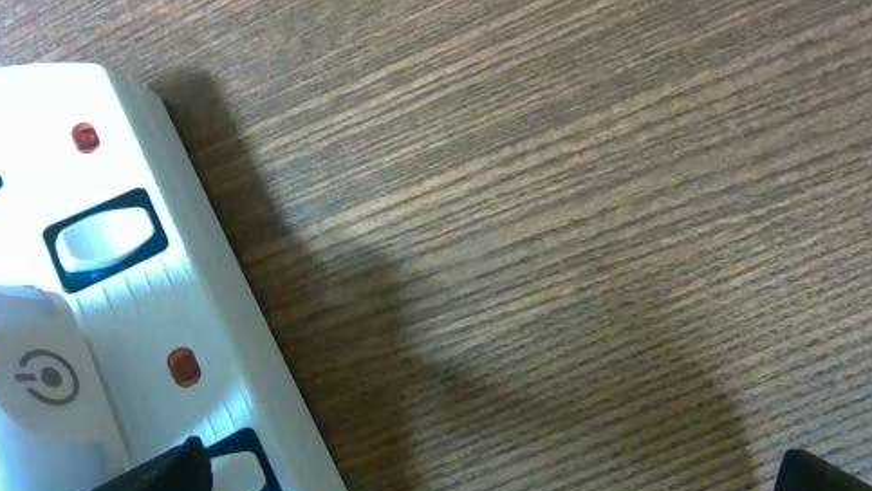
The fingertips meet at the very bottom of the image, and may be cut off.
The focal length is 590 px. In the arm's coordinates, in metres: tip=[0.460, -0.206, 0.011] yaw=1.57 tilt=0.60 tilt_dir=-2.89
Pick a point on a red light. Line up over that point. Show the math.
Red light: at (87, 139)
Spot straight below the gripper: (509, 455)
Gap right in the image: about -0.084 m
Gap up in the image: about 0.063 m
Image right, in the arm's axes = (cos(yaw), sin(yaw)) = (cos(1.57), sin(1.57)) = (0.001, 1.000)
Image up, in the arm's axes = (-sin(yaw), cos(yaw)) = (-1.000, 0.001)
Move = gap right * image right + gap up * image up = -0.084 * (0.001, 1.000) + 0.063 * (-1.000, 0.001) = (-0.063, -0.084) m
Target = tip + move = (0.460, -0.206) + (-0.063, -0.084) = (0.397, -0.290) m
Length of the move = sqrt((-0.063)^2 + (-0.084)^2) = 0.105 m
Lined up before moving (within 0.02 m)? 0.105 >= 0.02, so no
